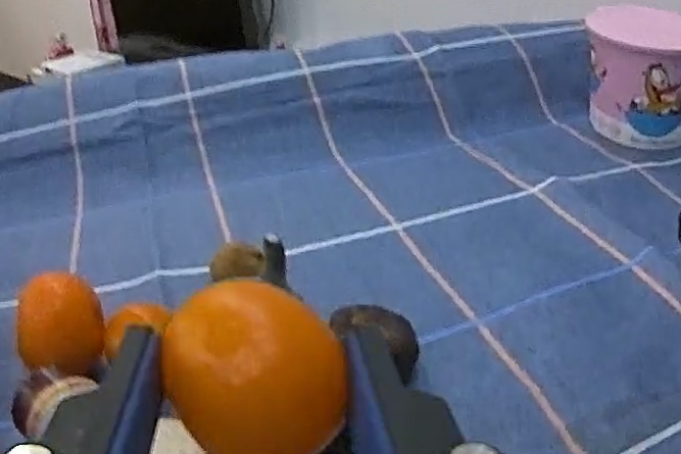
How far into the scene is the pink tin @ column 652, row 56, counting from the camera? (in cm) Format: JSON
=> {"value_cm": 35.1}
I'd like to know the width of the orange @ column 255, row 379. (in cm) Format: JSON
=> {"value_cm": 3.2}
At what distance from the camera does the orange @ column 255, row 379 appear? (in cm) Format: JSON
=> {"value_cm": 10.4}
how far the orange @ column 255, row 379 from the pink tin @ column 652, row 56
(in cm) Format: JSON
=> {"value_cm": 38.4}
